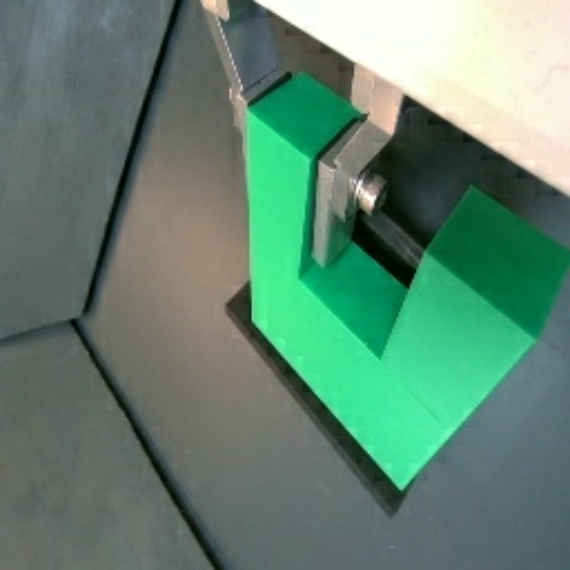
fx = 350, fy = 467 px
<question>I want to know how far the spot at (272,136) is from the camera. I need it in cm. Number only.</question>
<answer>12</answer>
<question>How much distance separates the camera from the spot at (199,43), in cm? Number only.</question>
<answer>25</answer>
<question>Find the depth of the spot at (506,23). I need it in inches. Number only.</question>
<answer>2</answer>
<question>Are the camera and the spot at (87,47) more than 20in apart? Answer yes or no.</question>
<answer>no</answer>
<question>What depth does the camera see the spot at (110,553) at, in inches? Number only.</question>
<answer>10</answer>
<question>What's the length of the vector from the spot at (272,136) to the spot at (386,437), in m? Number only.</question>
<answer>0.10</answer>
